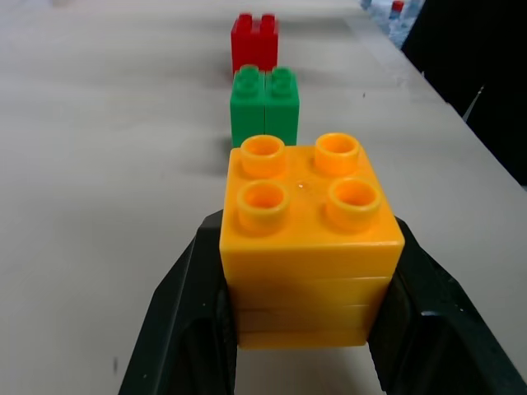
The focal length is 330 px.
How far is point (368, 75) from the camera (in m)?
0.254
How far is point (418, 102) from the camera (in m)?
0.224
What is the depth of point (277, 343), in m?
0.075
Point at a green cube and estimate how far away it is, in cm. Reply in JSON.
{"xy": [248, 98], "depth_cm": 14.3}
